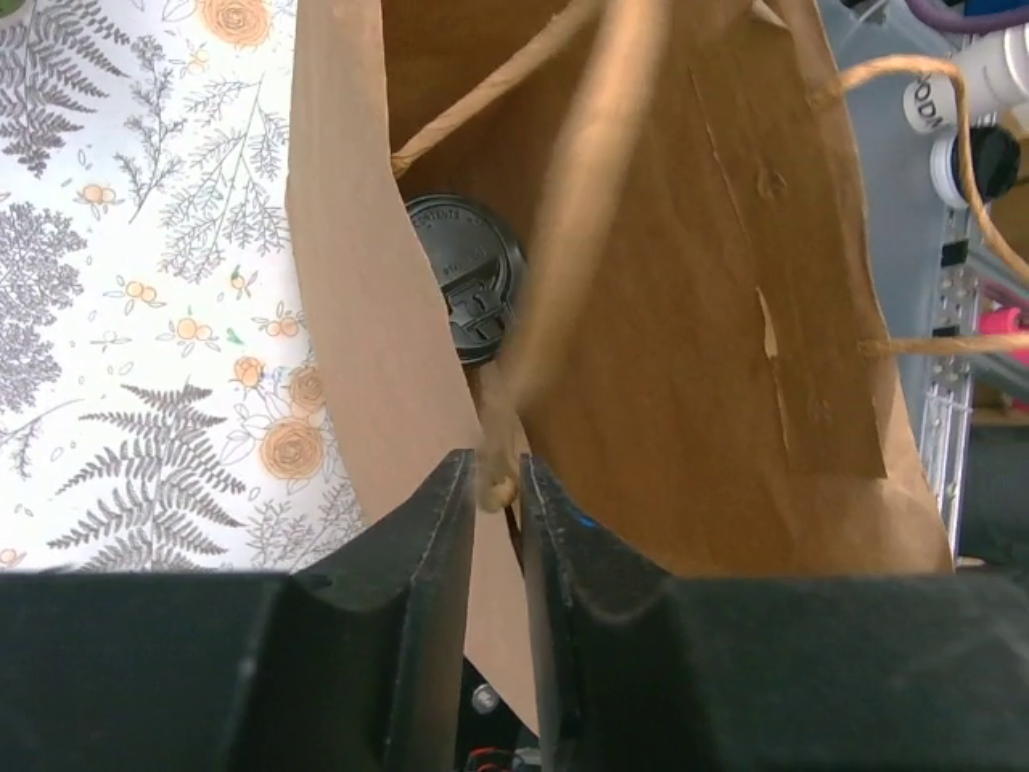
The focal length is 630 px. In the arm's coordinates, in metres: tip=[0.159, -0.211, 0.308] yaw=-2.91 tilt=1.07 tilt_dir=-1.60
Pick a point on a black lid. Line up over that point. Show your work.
Black lid: at (473, 250)
Spot straight below the gripper: (309, 472)
Offset right in the picture ≈ 0.057 m
Offset up in the picture ≈ 0.115 m
Picture right, in the arm's axes = (cos(yaw), sin(yaw)) = (cos(-2.91), sin(-2.91)) = (-0.973, -0.230)
Picture up, in the arm's axes = (-sin(yaw), cos(yaw)) = (0.230, -0.973)
Move = offset right * picture right + offset up * picture up = 0.057 * (-0.973, -0.230) + 0.115 * (0.230, -0.973) = (-0.029, -0.125) m
Goal = tip + move = (0.159, -0.211) + (-0.029, -0.125) = (0.130, -0.336) m
Distance to move = sqrt((-0.029)^2 + (-0.125)^2) = 0.128 m
Lined up already (within 0.02 m)? 0.128 >= 0.02, so no
